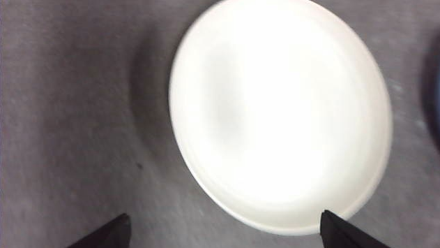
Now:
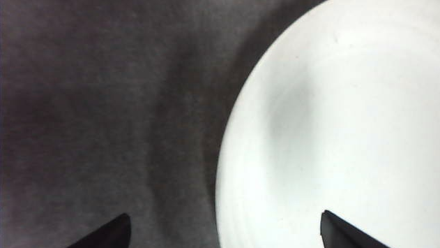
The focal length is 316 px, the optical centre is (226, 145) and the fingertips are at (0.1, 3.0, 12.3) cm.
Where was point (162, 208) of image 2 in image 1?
[139, 123]
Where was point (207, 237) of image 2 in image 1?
[168, 144]
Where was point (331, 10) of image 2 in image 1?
[240, 1]
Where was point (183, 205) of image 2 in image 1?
[152, 123]
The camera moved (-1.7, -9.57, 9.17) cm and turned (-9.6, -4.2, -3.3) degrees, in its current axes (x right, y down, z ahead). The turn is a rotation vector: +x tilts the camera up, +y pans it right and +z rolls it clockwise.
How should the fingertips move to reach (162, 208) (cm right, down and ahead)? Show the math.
Same point in image 1: (139, 123)
Lens distortion: small
Without the rotation = (139, 123) rotated by (9.6, 4.2, 3.3) degrees = (164, 65)
Shift in y = 65 - 208 = -143 px
Pixels from centre = 65 - 145 = -80 px
Depth = (focal length * move down - pixels from centre * move ahead) / shift = (316 * (-9.57) - (-80) * 9.17) / (-143) = (-3024.12 - (-733.6)) / (-143) = -2290.52 / (-143) = 16.0 cm
Right of the camera = (x - centre x) * depth / focal length = (162 - 226) * 16.0 / 316 = -3.2 cm
Down from the camera = (y - centre y) * depth / focal length = (208 - 145) * 16.0 / 316 = 3.2 cm
Offset = (right, down, depth) - fingertips = (-3.2, 3.2, 16.0) - (0.1, 3.0, 12.3) = (-3.3, 0.2, 3.7) cm
Between the fingers? no
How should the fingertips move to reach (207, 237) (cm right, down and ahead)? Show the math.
Same point in image 1: (168, 144)
Lens distortion: small
Without the rotation = (168, 144) rotated by (9.6, 4.2, 3.3) degrees = (193, 88)
Shift in y = 88 - 237 = -149 px
Pixels from centre = 88 - 145 = -57 px
Depth = (focal length * move down - pixels from centre * move ahead) / shift = (316 * (-9.57) - (-57) * 9.17) / (-149) = (-3024.12 - (-522.69)) / (-149) = -2501.43 / (-149) = 16.8 cm
Right of the camera = (x - centre x) * depth / focal length = (207 - 226) * 16.8 / 316 = -1.0 cm
Down from the camera = (y - centre y) * depth / focal length = (237 - 145) * 16.8 / 316 = 4.9 cm
Offset = (right, down, depth) - fingertips = (-1.0, 4.9, 16.8) - (0.1, 3.0, 12.3) = (-1.1, 1.9, 4.5) cm
Between the fingers? no
